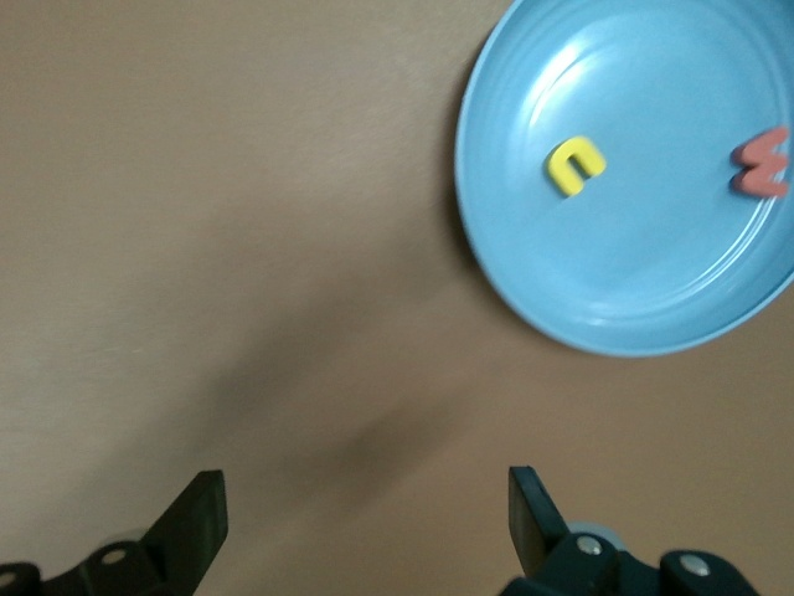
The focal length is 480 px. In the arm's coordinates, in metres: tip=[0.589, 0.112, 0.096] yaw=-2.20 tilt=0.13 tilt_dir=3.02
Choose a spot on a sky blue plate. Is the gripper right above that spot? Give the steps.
Sky blue plate: at (645, 272)
Spot straight below the gripper: (366, 368)
Gap right in the picture ≈ 0.152 m
Gap up in the picture ≈ 0.050 m
Picture right, in the arm's axes = (cos(yaw), sin(yaw)) = (cos(-2.20), sin(-2.20)) = (-0.589, -0.808)
Picture up, in the arm's axes = (-sin(yaw), cos(yaw)) = (0.808, -0.589)
Move = gap right × picture right + gap up × picture up = 0.152 × (-0.589, -0.808) + 0.050 × (0.808, -0.589) = (-0.049, -0.152) m
Goal = tip + move = (0.589, 0.112) + (-0.049, -0.152) = (0.540, -0.040) m
Distance to move = √((-0.049)² + (-0.152)²) = 0.160 m
Lined up (within 0.02 m)? 0.160 ≥ 0.02, so no
